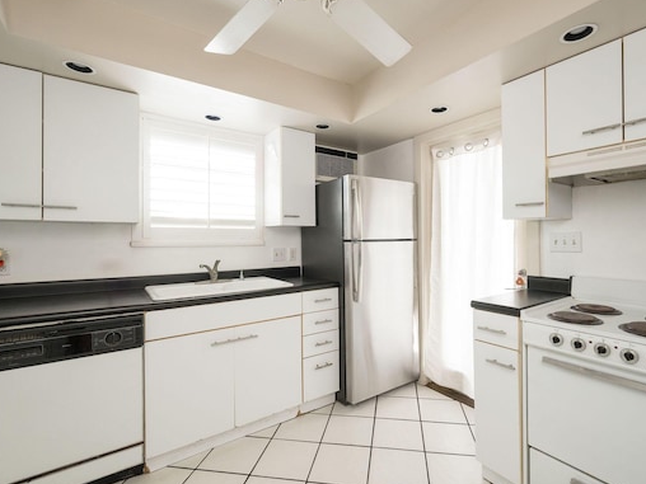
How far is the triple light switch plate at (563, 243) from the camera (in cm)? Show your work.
Edge pixels: (549, 242), (581, 242)
Physical size ≈ 19.1 cm
Apparent size = 581 - 549 = 32 px
Focal length ≈ 320 px
Distance from the camera = focal length × physical size / apparent size = 320 × 19.1 / 32 = 191.0 cm
